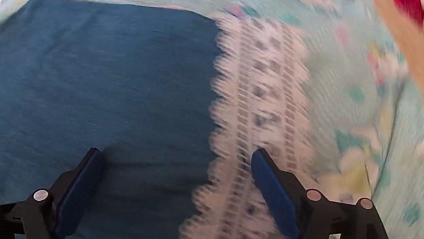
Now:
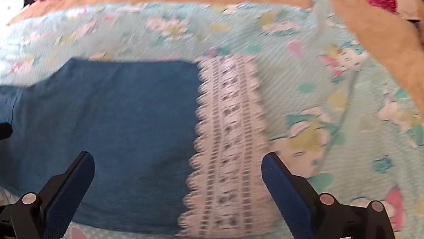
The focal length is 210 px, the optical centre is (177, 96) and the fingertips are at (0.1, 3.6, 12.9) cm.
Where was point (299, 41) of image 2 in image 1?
[344, 27]
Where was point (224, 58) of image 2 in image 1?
[257, 21]
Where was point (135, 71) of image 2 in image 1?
[120, 19]
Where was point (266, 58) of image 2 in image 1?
[309, 37]
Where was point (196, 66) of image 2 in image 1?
[214, 23]
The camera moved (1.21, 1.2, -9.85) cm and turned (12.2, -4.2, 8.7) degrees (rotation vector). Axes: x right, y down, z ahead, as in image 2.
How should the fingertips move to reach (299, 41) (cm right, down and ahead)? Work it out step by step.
Match in image 1: (344, 27)
Lens distortion: too large to triangulate
Estimated depth: about 27.4 cm
Right of the camera: about 18.5 cm
Down from the camera: about -8.4 cm
Offset = (right, down, depth) - fingertips = (18.5, -8.4, 27.4) - (0.1, 3.6, 12.9) = (18.4, -12.0, 14.5) cm
If I closed now, would that point be between the fingertips? no
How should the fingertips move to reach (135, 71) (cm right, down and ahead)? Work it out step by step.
Match in image 1: (120, 19)
Lens distortion: small
Without the rotation = (120, 19) rotated by (-12.2, 4.2, -8.7) degrees = (132, 75)
Shift in y = 75 - 71 = 4 px, too small to triangulate
Estimated depth: about 28.6 cm
Right of the camera: about -5.9 cm
Down from the camera: about -3.5 cm
Offset = (right, down, depth) - fingertips = (-5.9, -3.5, 28.6) - (0.1, 3.6, 12.9) = (-6.0, -7.1, 15.7) cm
If I closed now, would that point be between the fingertips? no
